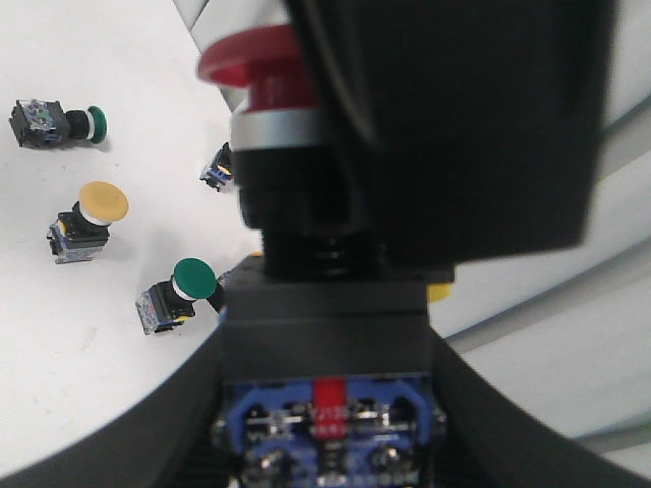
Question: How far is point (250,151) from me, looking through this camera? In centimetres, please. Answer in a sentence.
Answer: In camera coordinates, point (250,151) has a depth of 8 cm.

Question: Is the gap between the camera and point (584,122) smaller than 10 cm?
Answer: Yep.

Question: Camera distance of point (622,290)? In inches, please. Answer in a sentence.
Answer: From the lens, point (622,290) is about 17 in away.

